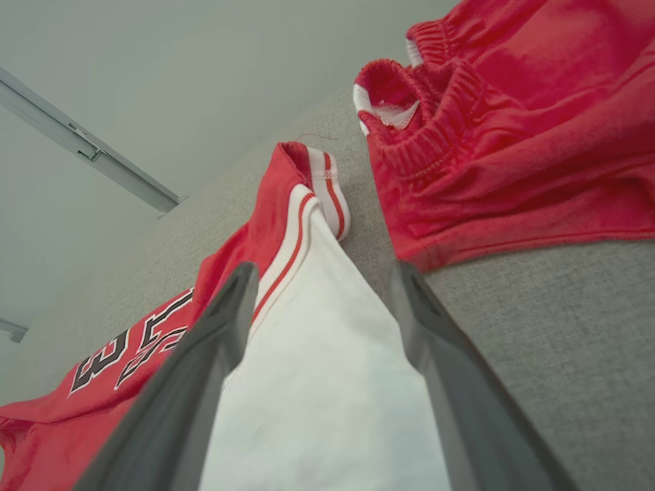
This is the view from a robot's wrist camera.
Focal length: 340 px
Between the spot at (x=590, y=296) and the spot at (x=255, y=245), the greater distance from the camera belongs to the spot at (x=255, y=245).
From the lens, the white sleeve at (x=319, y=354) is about 13.8 cm away.
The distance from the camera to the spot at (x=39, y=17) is 47.9 cm.
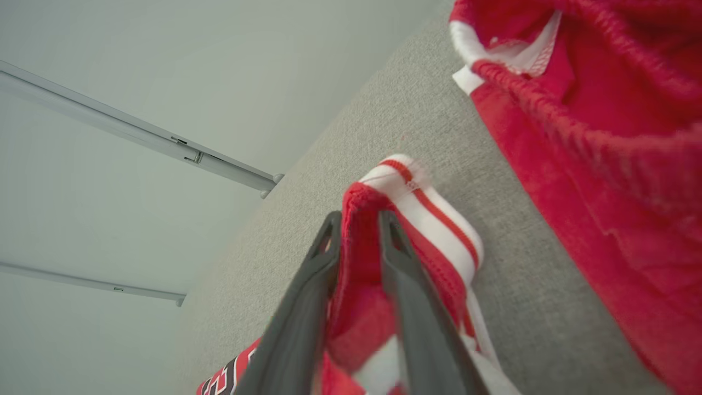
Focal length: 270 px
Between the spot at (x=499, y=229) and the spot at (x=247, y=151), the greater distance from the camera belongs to the spot at (x=247, y=151).
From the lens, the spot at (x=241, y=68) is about 50.2 cm away.
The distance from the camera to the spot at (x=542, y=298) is 8.9 cm.
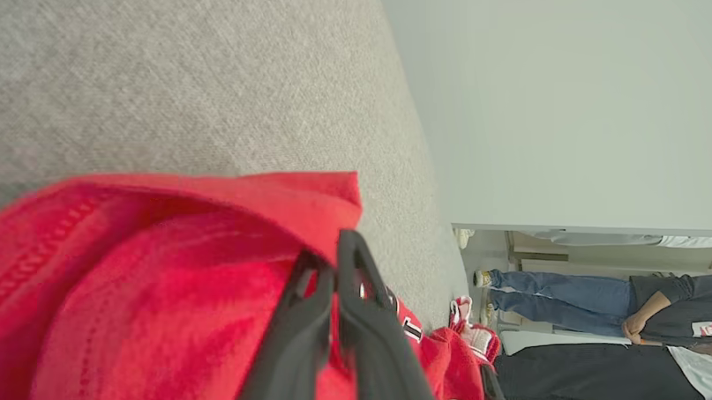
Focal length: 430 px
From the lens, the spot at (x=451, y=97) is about 73.6 cm away.
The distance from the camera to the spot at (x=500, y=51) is 65.0 cm.
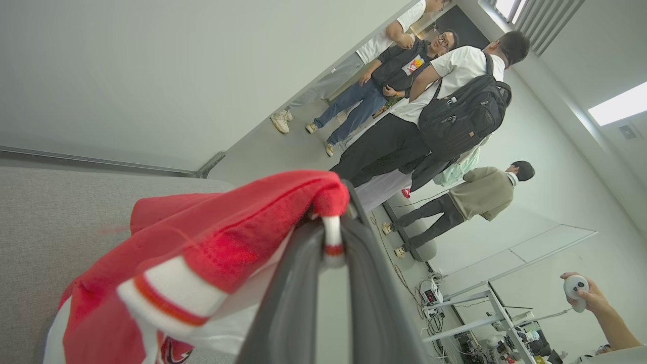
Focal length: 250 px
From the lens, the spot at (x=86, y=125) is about 55.3 cm away.
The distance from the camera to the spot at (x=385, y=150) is 138.0 cm.
